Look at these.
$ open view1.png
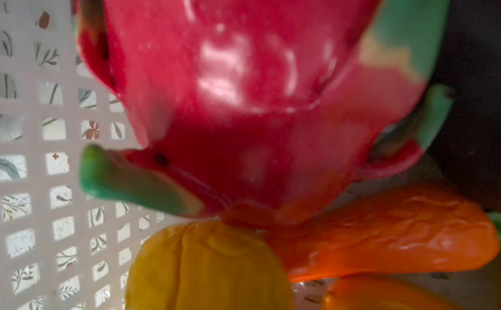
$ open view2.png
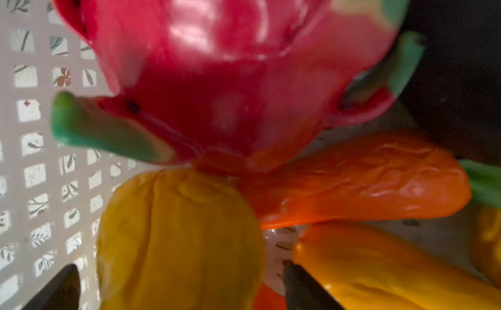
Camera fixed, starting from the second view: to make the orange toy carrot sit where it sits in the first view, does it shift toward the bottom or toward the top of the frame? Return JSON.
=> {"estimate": "toward the bottom"}
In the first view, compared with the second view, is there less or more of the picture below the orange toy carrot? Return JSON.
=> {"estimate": "less"}
